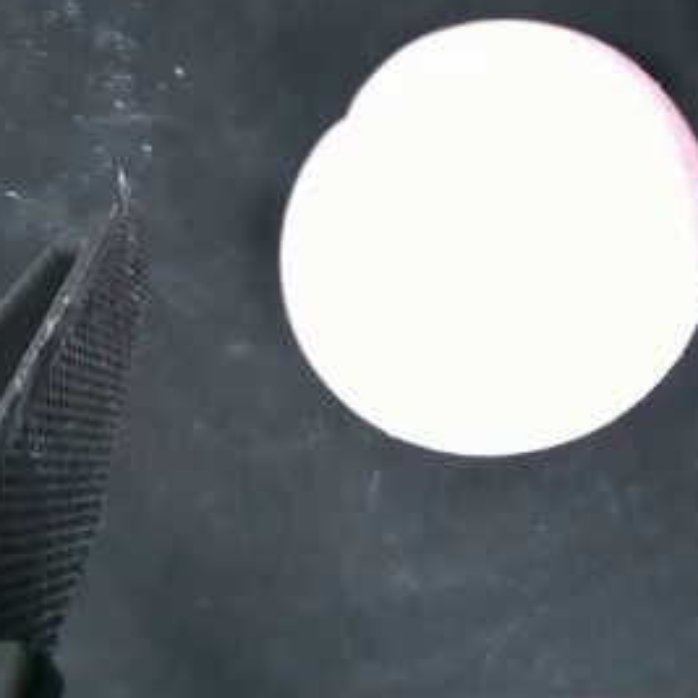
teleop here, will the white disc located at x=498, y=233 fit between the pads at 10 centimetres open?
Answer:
yes
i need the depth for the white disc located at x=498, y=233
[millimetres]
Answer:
It's roughly 113 millimetres from the lens.
